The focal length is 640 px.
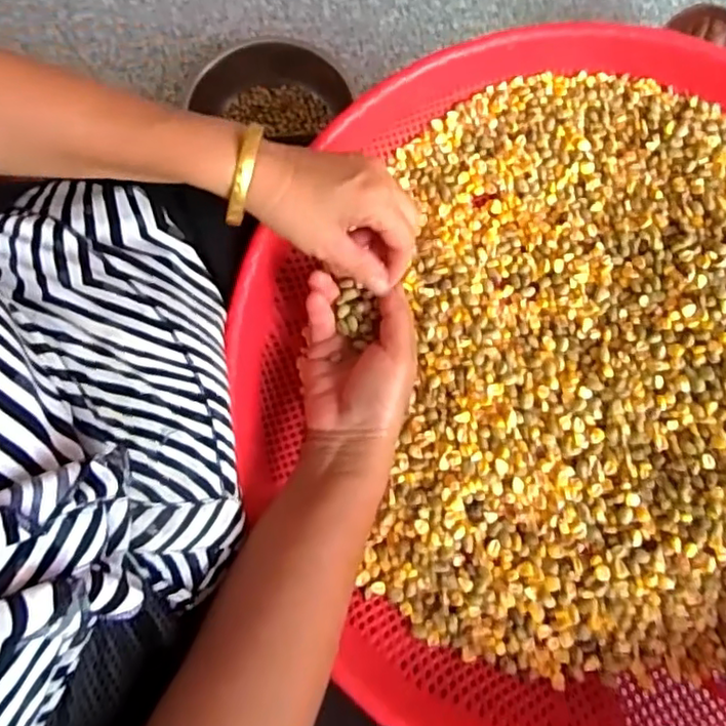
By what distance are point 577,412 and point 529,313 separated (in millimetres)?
74

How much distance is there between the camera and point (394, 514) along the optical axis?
451mm

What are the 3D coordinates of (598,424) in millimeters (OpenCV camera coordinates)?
(159, 36, 434)

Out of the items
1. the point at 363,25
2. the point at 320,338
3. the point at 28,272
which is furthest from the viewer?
the point at 363,25

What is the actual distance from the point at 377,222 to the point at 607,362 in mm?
189

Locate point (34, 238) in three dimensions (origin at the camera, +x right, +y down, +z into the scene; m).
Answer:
(-0.180, -0.073, 0.354)

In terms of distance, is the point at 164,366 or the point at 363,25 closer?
the point at 164,366

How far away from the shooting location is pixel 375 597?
45.2 centimetres

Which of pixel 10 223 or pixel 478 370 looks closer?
pixel 10 223

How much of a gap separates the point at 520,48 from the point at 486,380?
9.44 inches

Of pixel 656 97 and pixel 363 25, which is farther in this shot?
pixel 363 25

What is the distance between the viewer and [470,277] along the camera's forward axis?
454mm

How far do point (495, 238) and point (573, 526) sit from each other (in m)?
0.200

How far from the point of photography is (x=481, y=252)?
453 mm

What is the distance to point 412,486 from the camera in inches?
17.66

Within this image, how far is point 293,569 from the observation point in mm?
360

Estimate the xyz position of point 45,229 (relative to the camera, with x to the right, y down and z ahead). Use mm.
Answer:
(-178, -79, 361)

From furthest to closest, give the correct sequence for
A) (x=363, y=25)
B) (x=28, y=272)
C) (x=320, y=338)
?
(x=363, y=25), (x=320, y=338), (x=28, y=272)

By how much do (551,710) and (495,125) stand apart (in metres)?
0.390

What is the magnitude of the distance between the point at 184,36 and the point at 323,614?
0.790 metres

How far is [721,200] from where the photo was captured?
1.378ft

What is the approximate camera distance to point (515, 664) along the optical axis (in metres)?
0.438

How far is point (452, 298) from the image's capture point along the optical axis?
45.1 cm
